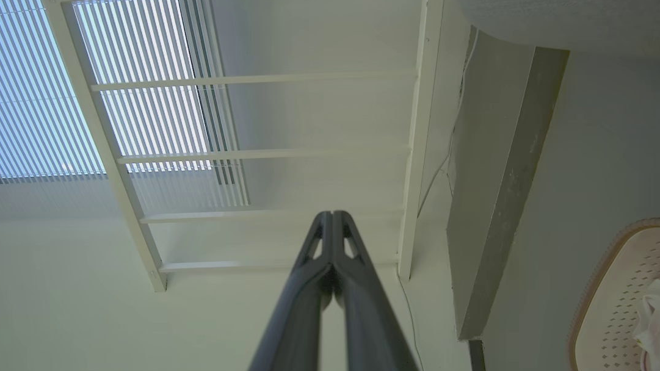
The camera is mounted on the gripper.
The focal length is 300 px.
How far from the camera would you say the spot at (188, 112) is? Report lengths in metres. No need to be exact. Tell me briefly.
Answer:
The depth of the spot at (188, 112) is 0.81 metres.
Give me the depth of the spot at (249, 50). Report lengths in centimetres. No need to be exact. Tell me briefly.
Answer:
In this image, the depth of the spot at (249, 50) is roughly 89 centimetres.
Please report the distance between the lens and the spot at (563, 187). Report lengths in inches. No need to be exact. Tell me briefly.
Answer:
The estimated depth of the spot at (563, 187) from the camera is 23 inches.
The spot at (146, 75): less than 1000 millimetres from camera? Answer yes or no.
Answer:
Yes
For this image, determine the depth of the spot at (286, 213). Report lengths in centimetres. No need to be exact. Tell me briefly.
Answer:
From the viewpoint of this photo, the spot at (286, 213) is 91 centimetres away.
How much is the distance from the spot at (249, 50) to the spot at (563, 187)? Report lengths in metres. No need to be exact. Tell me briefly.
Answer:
The distance from the spot at (249, 50) to the spot at (563, 187) is 0.87 metres.
